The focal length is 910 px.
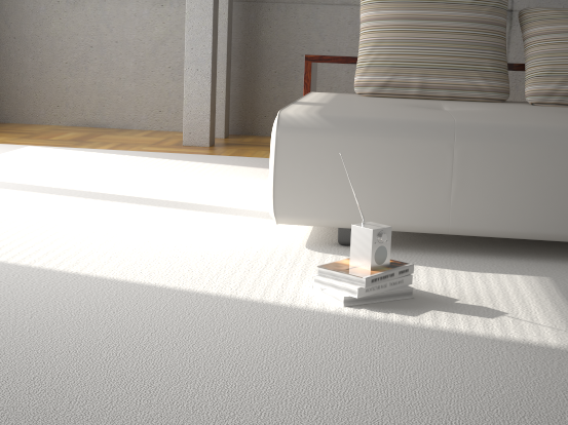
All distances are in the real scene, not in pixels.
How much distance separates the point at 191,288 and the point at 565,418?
4.22 feet

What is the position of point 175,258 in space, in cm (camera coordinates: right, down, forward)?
(-39, 16, 328)

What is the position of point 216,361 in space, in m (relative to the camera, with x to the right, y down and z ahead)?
(-0.17, 0.37, 2.26)

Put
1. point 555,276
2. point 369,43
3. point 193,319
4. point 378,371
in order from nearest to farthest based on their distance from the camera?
point 378,371, point 193,319, point 555,276, point 369,43

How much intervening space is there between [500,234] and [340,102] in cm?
109

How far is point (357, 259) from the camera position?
9.35 feet

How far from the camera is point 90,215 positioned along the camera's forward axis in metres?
3.98

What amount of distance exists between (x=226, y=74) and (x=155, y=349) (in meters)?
4.95

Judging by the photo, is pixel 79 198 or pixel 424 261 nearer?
pixel 424 261

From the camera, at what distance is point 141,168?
17.7 ft

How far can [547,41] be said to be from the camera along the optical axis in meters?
4.57

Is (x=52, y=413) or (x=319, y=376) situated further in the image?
(x=319, y=376)

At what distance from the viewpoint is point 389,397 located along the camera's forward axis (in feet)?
6.80

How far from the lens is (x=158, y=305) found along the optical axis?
270cm

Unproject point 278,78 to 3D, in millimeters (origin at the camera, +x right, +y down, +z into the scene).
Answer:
(-42, -1096, 7376)

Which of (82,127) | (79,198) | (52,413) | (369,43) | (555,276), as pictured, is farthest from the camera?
(82,127)

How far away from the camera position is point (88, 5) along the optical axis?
7448mm

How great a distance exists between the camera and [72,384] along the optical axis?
6.83 feet

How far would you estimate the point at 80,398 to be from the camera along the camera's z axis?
2002mm

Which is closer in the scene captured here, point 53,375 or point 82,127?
point 53,375

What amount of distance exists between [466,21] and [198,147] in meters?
2.51

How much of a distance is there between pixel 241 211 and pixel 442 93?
1224mm

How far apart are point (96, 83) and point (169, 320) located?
17.5 ft
